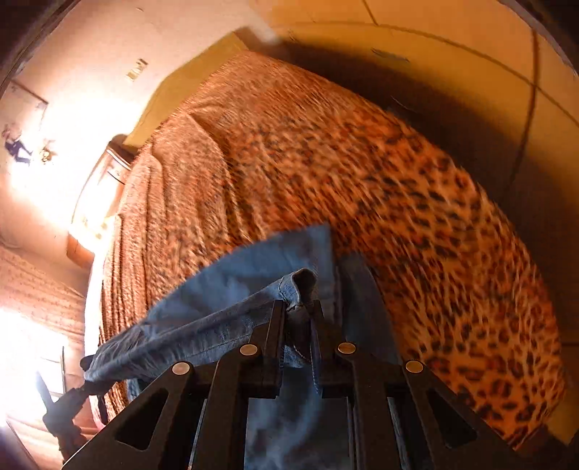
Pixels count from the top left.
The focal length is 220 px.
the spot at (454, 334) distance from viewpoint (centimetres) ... 14
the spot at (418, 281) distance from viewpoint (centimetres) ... 18
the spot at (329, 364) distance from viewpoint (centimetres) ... 7
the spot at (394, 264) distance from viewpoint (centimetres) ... 20
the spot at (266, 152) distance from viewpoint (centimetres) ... 36
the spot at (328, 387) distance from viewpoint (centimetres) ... 6
